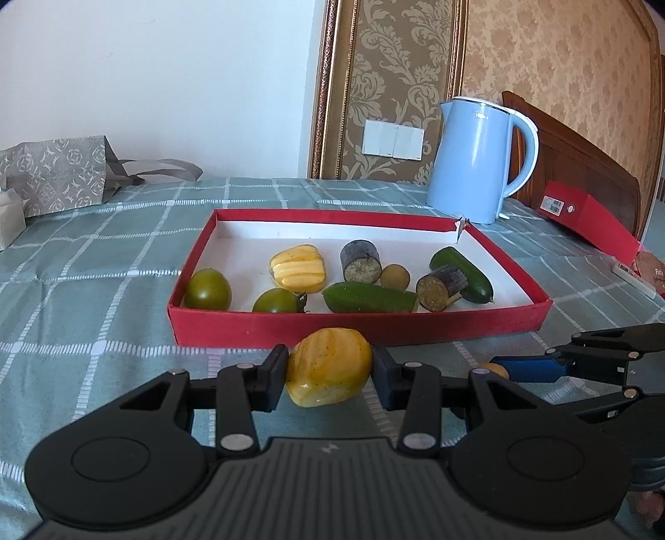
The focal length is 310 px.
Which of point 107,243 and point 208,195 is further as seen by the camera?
point 208,195

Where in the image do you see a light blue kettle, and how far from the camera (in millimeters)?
[477,159], 488 millimeters

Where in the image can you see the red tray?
(360, 325)

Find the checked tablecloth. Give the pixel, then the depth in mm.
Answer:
[83,290], 221 mm

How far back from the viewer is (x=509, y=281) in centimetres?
29.2

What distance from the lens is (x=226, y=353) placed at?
19.4 cm

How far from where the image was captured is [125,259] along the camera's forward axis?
0.914ft

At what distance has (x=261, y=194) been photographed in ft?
1.658

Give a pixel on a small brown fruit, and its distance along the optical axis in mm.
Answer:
(394, 276), 268 mm

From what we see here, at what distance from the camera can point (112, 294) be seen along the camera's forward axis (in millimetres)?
224

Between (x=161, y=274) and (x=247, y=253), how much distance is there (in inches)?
3.60

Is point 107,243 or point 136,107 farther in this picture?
point 136,107

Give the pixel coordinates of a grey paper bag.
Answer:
(54, 175)

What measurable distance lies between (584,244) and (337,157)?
64.7cm

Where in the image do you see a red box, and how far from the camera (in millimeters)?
(589,219), 516 millimeters

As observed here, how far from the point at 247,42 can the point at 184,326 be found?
2.395 ft

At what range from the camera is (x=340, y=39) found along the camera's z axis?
1.829 ft

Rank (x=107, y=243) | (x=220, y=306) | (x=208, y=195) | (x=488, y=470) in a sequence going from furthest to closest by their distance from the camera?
(x=208, y=195) > (x=107, y=243) > (x=220, y=306) > (x=488, y=470)

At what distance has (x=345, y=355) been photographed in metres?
0.133

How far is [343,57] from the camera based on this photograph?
58.3 centimetres

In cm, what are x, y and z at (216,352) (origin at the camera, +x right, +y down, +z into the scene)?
(-7.4, 5.0, 19.3)

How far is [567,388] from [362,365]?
0.192m

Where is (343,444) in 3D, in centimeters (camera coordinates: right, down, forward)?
(0.3, 3.6, 6.0)
